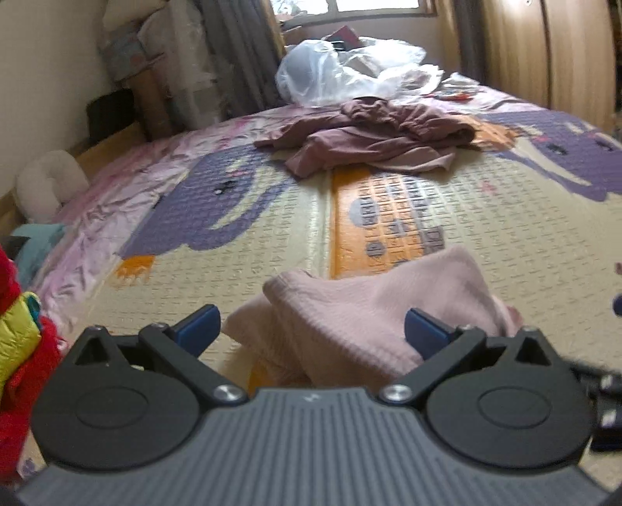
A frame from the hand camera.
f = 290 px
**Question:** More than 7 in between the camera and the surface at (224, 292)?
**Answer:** Yes.

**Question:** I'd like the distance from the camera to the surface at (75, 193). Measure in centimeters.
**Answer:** Roughly 92.8 cm.

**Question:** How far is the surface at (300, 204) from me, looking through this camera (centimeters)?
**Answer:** Roughly 45.1 cm.

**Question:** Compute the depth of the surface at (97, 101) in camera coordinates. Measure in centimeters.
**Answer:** Roughly 110.4 cm.

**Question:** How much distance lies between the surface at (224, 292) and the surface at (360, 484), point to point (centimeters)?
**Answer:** Roughly 31.3 cm.

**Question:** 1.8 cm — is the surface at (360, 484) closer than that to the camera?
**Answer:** No.

